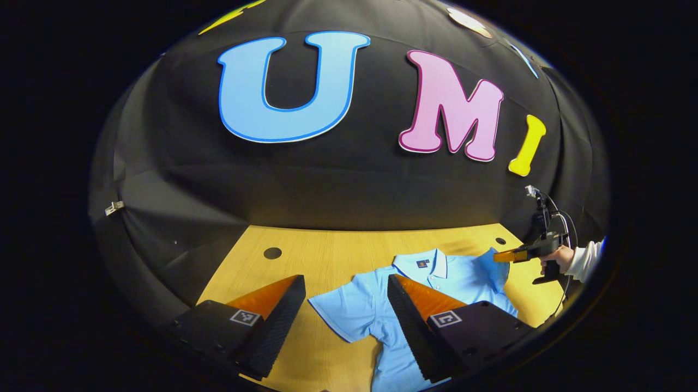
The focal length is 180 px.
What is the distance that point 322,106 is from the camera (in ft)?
0.959

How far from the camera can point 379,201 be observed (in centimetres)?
47.7

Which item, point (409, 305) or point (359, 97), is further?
point (359, 97)

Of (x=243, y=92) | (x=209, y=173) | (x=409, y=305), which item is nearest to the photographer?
(x=409, y=305)

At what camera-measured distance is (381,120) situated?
1.074 ft

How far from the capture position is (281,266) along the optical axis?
408 millimetres

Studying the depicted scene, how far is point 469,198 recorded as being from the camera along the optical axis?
50.0 cm

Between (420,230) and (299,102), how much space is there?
1.901 feet

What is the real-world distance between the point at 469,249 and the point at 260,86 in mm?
776

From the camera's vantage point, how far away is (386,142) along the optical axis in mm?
360

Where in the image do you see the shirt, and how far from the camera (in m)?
(360, 310), 0.296 m

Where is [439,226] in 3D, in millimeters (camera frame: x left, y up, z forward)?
(-314, -113, 582)

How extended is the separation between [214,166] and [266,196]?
18.0 centimetres

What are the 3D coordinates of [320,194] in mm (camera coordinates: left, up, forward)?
(83, 14, 445)

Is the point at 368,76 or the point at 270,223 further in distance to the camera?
the point at 270,223

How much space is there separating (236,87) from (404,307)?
1.535ft

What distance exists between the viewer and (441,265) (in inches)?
16.30

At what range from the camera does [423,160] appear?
0.395 meters
